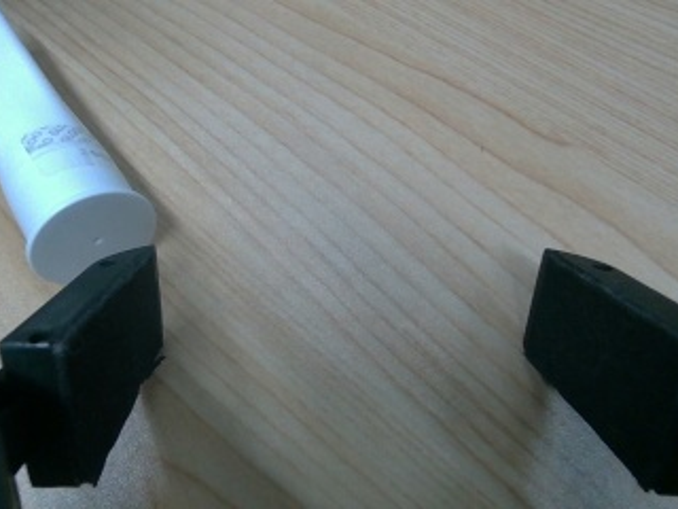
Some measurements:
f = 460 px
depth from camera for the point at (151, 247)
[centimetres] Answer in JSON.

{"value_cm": 8.8}

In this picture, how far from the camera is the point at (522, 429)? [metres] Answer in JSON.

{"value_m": 0.095}

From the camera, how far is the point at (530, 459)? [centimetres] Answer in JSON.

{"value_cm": 9.2}

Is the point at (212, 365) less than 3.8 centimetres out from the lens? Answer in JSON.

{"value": false}

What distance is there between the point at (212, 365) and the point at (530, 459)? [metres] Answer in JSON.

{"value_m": 0.066}

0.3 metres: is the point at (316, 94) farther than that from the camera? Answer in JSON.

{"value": false}

